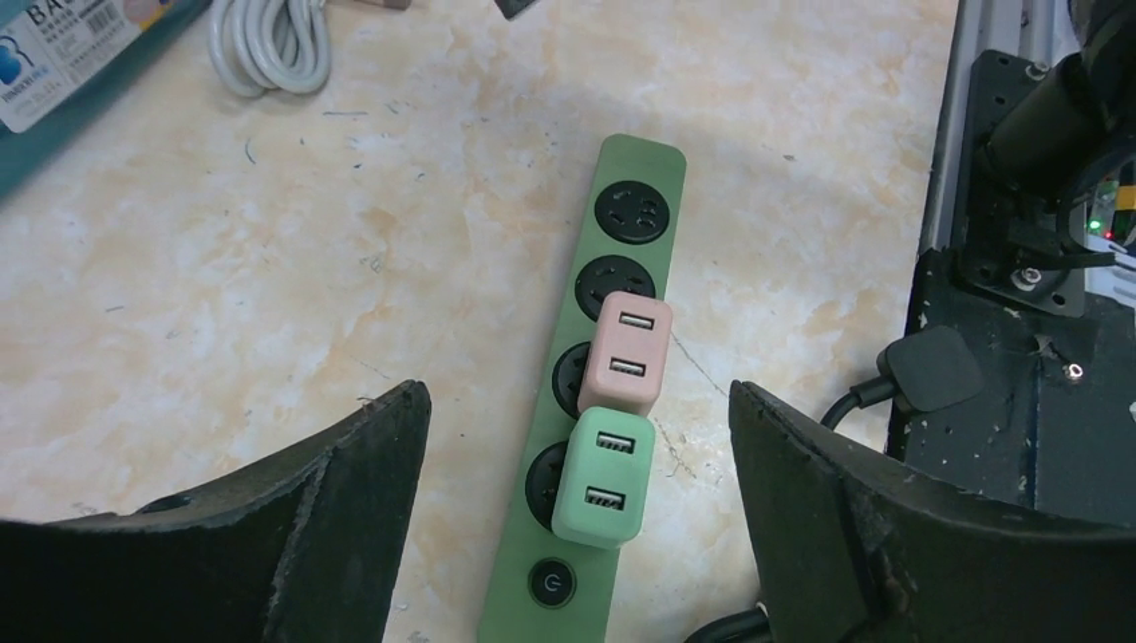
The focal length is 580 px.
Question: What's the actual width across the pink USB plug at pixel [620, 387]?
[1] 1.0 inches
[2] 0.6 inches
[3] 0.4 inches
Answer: 1

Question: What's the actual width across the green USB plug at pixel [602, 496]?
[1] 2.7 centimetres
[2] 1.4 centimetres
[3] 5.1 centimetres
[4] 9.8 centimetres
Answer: 1

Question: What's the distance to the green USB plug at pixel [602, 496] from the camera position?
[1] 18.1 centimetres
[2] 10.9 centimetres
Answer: 1

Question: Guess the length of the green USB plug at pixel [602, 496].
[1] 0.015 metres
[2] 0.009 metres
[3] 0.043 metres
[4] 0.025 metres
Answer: 3

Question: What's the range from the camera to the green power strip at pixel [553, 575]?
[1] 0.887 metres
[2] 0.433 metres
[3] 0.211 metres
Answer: 3

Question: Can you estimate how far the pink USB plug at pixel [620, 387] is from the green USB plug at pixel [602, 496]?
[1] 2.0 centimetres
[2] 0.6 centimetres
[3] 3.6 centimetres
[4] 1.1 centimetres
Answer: 3

